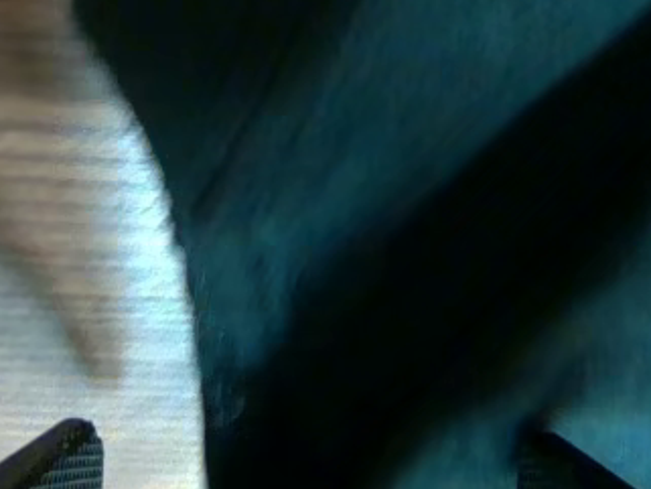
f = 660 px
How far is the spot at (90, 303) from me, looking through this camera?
88 mm
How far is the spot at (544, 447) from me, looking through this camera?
88 mm
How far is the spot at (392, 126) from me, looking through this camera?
77 mm
